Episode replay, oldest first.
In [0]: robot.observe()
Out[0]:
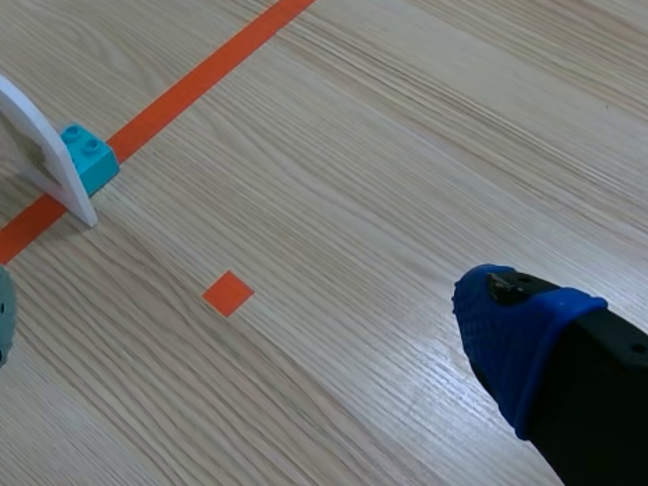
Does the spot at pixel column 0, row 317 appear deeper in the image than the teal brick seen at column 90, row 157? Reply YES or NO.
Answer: NO
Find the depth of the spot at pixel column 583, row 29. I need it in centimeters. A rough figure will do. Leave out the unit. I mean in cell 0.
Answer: 38
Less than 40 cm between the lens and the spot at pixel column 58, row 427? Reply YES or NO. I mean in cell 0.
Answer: YES
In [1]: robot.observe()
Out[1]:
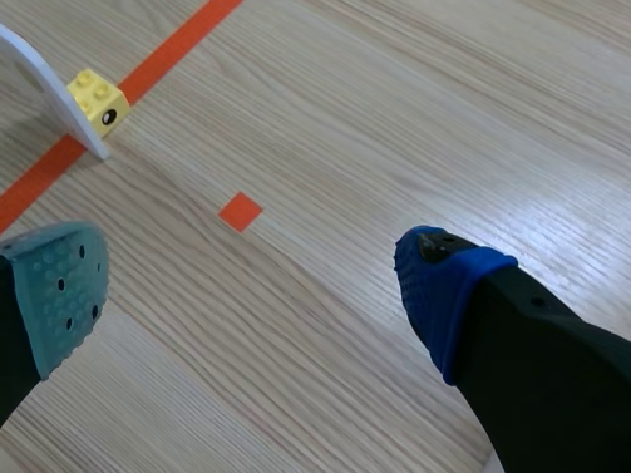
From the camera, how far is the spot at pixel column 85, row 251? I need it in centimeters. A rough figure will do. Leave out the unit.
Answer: 11
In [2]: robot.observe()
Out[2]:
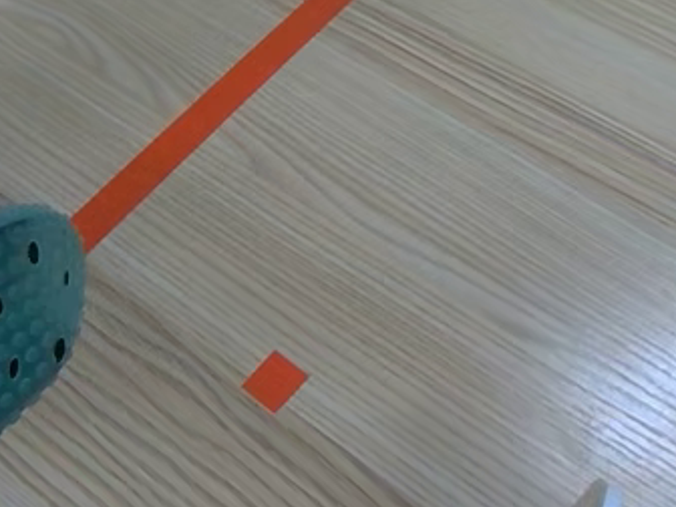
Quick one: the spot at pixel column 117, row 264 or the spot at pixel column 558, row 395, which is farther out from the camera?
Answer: spot at pixel column 117, row 264
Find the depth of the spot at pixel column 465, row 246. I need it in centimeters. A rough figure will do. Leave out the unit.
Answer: 34
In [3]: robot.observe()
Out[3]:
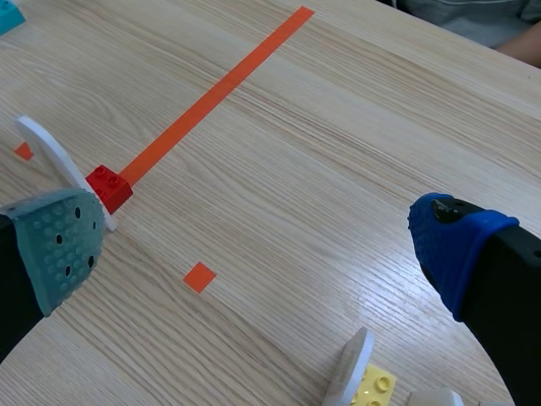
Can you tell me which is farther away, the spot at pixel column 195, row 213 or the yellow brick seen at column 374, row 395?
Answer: spot at pixel column 195, row 213
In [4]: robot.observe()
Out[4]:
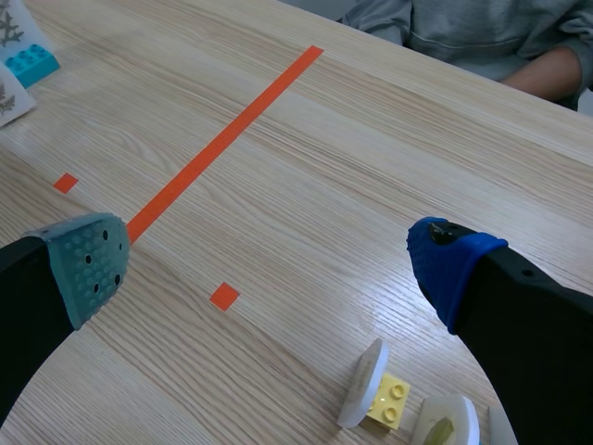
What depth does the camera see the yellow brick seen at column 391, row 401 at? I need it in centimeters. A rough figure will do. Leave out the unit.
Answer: 26
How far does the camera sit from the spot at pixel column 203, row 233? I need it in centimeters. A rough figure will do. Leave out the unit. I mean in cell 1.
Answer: 28
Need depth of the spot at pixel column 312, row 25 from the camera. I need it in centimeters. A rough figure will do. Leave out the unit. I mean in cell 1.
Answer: 34
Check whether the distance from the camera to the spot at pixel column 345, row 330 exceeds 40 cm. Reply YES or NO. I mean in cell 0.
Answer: NO
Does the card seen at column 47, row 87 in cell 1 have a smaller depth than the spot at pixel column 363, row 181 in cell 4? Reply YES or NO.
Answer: YES
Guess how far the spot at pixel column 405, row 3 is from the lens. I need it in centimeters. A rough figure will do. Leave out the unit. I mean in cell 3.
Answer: 65
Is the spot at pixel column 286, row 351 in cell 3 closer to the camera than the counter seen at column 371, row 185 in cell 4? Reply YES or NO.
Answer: YES
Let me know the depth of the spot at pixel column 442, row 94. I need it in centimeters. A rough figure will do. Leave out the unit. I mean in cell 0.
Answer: 35
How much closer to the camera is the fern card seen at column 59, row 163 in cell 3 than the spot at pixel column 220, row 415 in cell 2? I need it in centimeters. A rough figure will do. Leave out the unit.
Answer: 5
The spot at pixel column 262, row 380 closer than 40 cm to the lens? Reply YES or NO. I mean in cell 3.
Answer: YES
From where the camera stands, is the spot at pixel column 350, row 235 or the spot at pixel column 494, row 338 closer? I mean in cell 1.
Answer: spot at pixel column 494, row 338
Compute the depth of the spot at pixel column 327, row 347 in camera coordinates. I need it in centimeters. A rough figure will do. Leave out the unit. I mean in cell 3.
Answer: 29
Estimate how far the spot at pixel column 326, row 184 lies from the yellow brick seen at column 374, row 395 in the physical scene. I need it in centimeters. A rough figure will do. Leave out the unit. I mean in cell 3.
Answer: 18
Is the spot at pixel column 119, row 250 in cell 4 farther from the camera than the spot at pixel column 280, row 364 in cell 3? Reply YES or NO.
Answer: NO
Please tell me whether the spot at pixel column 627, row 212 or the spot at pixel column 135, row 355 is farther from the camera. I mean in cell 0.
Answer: spot at pixel column 627, row 212
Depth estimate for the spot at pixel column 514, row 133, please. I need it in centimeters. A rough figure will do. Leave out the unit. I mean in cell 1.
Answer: 31
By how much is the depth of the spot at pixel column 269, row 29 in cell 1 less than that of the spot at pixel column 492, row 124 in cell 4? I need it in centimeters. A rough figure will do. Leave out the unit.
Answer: 7
